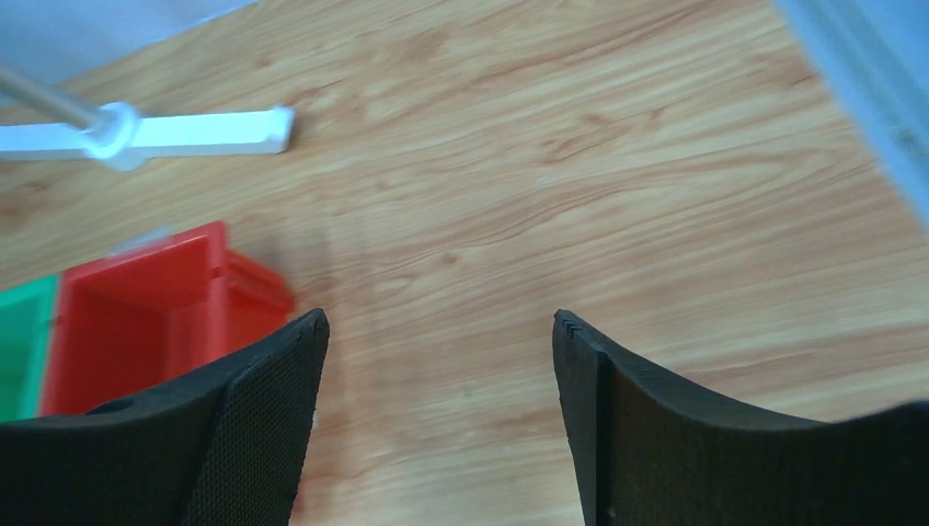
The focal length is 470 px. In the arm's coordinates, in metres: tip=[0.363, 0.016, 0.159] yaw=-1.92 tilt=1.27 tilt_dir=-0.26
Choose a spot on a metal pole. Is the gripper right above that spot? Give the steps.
Metal pole: pixel (46, 98)
Spot straight below the gripper: (515, 385)
Error right in the image: about -0.342 m
Error up in the image: about 0.213 m
Image right, in the arm's axes = (cos(yaw), sin(yaw)) = (cos(-1.92), sin(-1.92)) = (-0.342, -0.940)
Image up, in the arm's axes = (-sin(yaw), cos(yaw)) = (0.940, -0.342)
Move = error right * image right + error up * image up = -0.342 * (-0.342, -0.940) + 0.213 * (0.940, -0.342) = (0.317, 0.249) m
Goal = tip + move = (0.363, 0.016) + (0.317, 0.249) = (0.680, 0.265) m
Distance to move = sqrt(0.317^2 + 0.249^2) = 0.403 m
Lined up (within 0.02 m)? 0.403 >= 0.02, so no
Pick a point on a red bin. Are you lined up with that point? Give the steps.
Red bin: pixel (165, 306)
Spot straight below the gripper: (515, 385)
Error right in the image: about -0.255 m
Error up in the image: about 0.060 m
Image right, in the arm's axes = (cos(yaw), sin(yaw)) = (cos(-1.92), sin(-1.92)) = (-0.342, -0.940)
Image up, in the arm's axes = (-sin(yaw), cos(yaw)) = (0.940, -0.342)
Move = error right * image right + error up * image up = -0.255 * (-0.342, -0.940) + 0.060 * (0.940, -0.342) = (0.144, 0.219) m
Goal = tip + move = (0.363, 0.016) + (0.144, 0.219) = (0.507, 0.235) m
Distance to move = sqrt(0.144^2 + 0.219^2) = 0.262 m
Lined up (within 0.02 m)? 0.262 >= 0.02, so no
